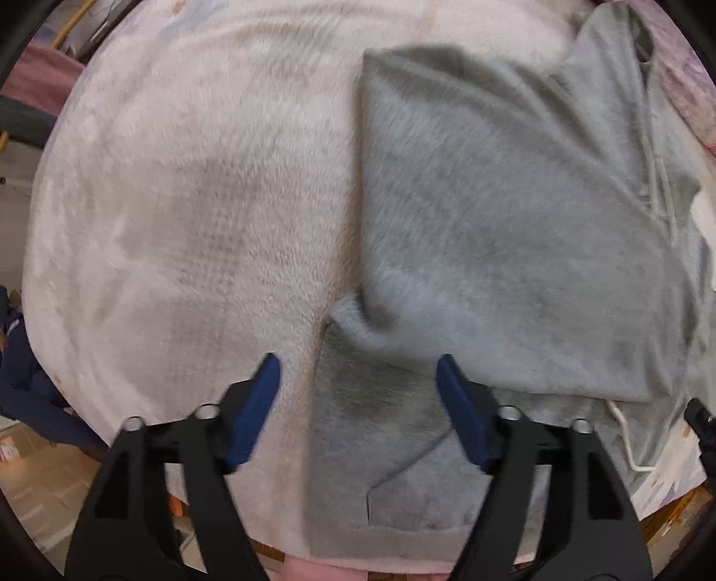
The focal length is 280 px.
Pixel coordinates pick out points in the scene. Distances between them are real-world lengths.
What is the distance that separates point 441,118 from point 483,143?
0.033m

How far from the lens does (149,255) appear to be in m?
0.174

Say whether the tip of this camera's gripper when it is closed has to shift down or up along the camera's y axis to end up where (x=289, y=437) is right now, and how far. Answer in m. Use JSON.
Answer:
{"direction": "down", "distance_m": 0.069}

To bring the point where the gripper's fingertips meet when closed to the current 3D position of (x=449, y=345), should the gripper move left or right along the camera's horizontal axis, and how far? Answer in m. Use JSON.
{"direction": "right", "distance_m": 0.055}

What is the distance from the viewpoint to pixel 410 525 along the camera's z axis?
0.550 feet

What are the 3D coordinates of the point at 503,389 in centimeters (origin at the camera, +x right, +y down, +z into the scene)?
(9.7, 6.5, 15.7)

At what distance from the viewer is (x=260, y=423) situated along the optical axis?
0.081 meters

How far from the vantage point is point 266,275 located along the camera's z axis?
6.56 inches

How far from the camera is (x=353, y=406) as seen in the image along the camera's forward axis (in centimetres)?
16.7

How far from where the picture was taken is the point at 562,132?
0.461 feet

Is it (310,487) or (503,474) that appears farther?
(310,487)

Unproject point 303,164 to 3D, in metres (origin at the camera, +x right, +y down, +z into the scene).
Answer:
(-0.035, -0.081, 0.161)

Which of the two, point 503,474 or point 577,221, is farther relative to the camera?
point 577,221

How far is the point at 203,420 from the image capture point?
0.065 m

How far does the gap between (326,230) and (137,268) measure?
0.548ft

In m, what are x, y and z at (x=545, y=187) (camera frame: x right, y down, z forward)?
(0.131, -0.073, 0.150)

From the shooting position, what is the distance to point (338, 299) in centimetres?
16.3

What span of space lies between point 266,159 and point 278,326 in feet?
0.364

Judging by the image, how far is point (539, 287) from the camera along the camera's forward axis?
15.4cm

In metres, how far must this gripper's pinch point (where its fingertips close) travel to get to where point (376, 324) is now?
0.033

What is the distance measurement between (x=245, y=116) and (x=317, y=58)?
0.075 meters

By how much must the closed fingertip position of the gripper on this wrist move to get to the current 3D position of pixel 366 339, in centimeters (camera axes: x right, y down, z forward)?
(0.5, -0.7, 2.7)

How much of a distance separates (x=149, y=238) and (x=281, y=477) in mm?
219

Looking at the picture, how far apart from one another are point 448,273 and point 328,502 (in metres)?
0.195
